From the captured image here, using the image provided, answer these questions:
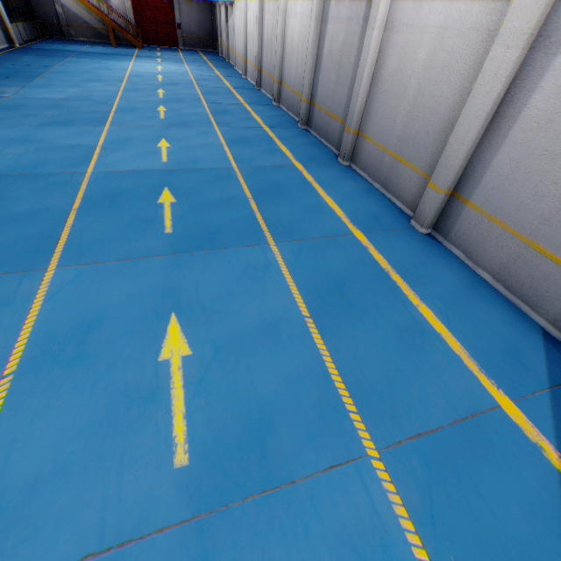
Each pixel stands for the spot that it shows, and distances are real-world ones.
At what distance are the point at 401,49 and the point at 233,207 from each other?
18.1 ft

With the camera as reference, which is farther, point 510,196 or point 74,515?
point 510,196

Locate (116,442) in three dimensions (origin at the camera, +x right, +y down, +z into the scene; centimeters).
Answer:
(-175, 172, 298)

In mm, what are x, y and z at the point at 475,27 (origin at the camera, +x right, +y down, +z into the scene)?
(3531, -4578, 5078)

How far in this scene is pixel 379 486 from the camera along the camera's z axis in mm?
2904

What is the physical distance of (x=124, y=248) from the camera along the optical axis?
17.4ft

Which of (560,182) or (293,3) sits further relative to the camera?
(293,3)

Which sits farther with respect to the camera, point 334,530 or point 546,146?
point 546,146

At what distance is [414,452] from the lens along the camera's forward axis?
3.17 meters

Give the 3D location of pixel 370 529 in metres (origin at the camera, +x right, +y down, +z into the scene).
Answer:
(0.85, 2.35, 2.65)

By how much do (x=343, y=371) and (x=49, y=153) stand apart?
32.4 ft

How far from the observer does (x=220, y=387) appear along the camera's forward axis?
3.52m

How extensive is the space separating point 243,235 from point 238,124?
8.07m

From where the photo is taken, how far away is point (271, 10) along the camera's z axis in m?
14.0

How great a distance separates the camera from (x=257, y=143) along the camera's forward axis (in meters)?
10.3

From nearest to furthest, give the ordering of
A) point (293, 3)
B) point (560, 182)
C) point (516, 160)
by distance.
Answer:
point (560, 182), point (516, 160), point (293, 3)

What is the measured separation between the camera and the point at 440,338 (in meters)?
4.40

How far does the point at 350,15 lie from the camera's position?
27.3ft

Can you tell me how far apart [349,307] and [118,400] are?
3504 mm

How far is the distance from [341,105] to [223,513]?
10866mm

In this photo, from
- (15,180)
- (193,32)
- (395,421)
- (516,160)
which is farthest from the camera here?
(193,32)

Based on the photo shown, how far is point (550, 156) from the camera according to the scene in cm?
432

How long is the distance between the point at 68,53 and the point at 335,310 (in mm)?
29810
